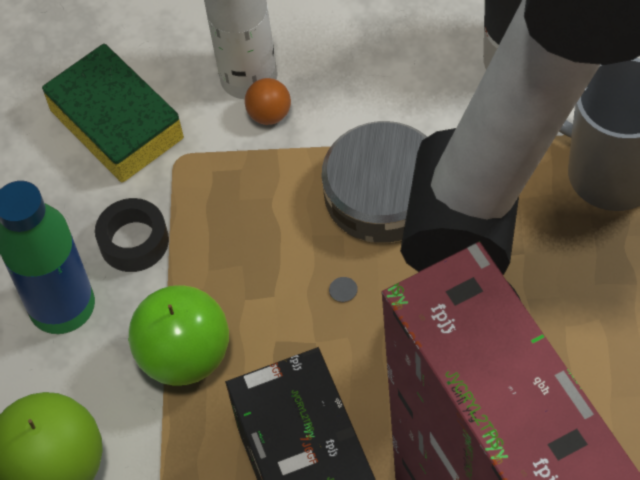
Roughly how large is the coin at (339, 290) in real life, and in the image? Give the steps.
Physical size ~ 1.9 cm
Opposite edges: (329, 290), (357, 290)
Apparent size = 357 - 329 = 28 px
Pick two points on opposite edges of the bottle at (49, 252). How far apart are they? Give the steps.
Physical size ~ 4.6 cm
Opposite edges: (8, 269), (74, 243)
Apparent size = sqrt((74 - 8)**2 + (269 - 243)**2) = 71 px
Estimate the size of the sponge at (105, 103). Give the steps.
Physical size ~ 9.6 cm
Opposite edges: (69, 67), (157, 156)
Apparent size = sqrt((157 - 69)**2 + (156 - 67)**2) = 125 px
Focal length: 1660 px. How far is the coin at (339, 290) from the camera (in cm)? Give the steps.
Depth = focal length * physical size / apparent size = 1660 * 1.9 / 28 = 112.6 cm
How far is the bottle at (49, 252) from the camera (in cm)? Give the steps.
Depth = focal length * physical size / apparent size = 1660 * 4.6 / 71 = 107.5 cm
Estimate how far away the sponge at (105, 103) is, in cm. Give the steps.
Depth = focal length * physical size / apparent size = 1660 * 9.6 / 125 = 127.5 cm
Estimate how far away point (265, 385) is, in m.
1.022
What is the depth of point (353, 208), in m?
1.135
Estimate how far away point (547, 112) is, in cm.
83.6
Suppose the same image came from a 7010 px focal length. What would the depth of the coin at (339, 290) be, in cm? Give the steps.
Depth = focal length * physical size / apparent size = 7010 * 1.9 / 28 = 475.7 cm
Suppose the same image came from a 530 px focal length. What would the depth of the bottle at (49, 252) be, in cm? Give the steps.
Depth = focal length * physical size / apparent size = 530 * 4.6 / 71 = 34.3 cm
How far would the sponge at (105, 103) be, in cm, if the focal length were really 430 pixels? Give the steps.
Depth = focal length * physical size / apparent size = 430 * 9.6 / 125 = 33.0 cm
